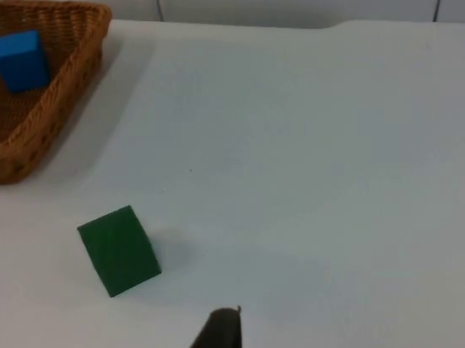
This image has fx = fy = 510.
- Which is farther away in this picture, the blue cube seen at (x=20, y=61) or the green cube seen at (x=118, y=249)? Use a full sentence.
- In terms of distance to the camera, between the blue cube seen at (x=20, y=61) and the green cube seen at (x=118, y=249) the larger belongs to the blue cube.
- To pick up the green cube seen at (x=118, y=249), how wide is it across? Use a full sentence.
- The green cube seen at (x=118, y=249) is approximately 0.049 m in width.
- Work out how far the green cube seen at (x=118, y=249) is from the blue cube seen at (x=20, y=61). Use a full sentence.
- The estimated distance from the blue cube seen at (x=20, y=61) to the green cube seen at (x=118, y=249) is 0.325 m.
